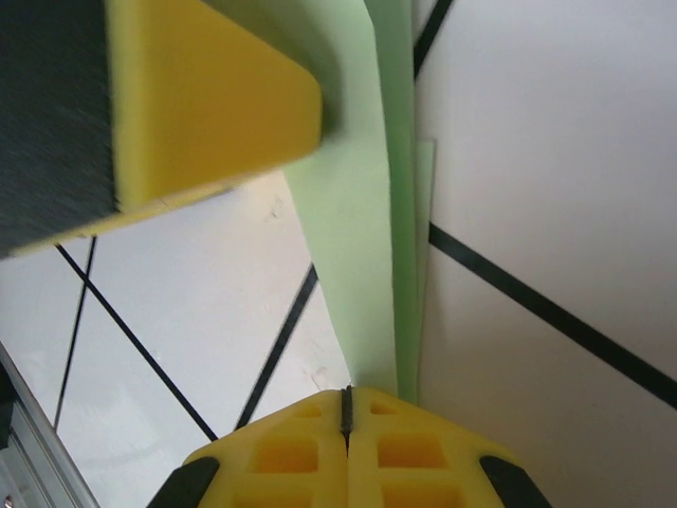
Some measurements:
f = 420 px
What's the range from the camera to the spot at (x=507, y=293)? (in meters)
About 0.082 m
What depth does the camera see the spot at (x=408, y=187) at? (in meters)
About 0.086 m
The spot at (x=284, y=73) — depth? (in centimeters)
About 7.4 cm
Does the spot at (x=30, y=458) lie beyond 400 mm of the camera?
No
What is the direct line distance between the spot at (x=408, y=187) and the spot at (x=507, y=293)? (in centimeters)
About 2.9 cm
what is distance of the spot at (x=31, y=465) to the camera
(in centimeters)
About 24.6 cm
